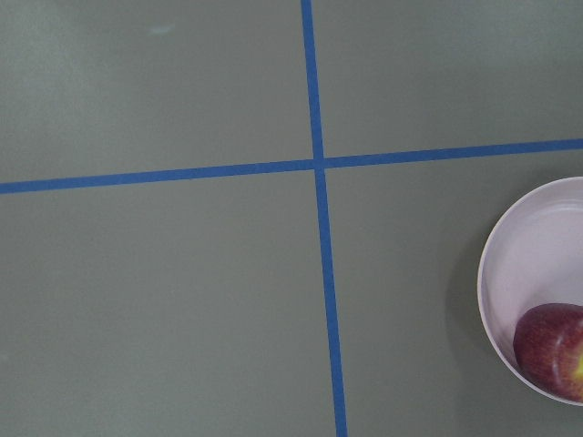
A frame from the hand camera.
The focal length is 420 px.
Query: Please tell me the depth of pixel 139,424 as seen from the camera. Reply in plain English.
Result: Estimated at 38.6cm.
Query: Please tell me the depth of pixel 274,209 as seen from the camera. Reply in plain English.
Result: Estimated at 40.0cm.
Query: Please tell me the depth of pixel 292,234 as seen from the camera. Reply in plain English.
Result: Estimated at 39.8cm.
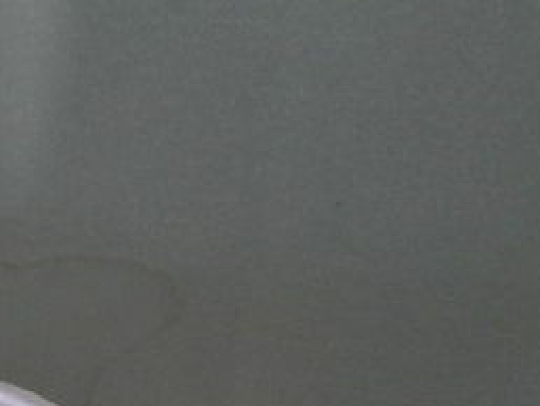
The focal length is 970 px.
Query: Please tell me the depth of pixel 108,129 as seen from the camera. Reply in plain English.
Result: Estimated at 20.4cm.
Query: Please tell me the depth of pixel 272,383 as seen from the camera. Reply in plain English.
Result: Estimated at 20.8cm.
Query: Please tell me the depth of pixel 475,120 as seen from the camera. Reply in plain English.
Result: Estimated at 20.9cm.
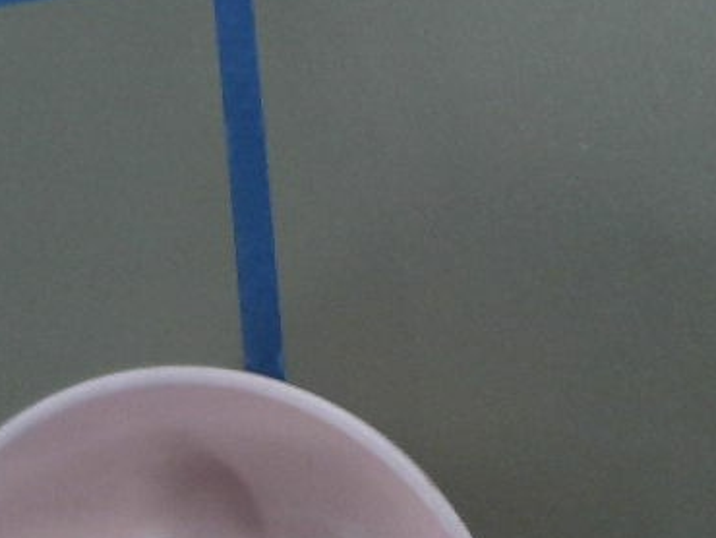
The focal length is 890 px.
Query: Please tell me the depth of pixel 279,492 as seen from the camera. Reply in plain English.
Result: Estimated at 20.1cm.
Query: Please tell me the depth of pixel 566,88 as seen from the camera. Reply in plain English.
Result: Estimated at 20.4cm.
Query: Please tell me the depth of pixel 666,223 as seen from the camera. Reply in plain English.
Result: Estimated at 19.9cm.
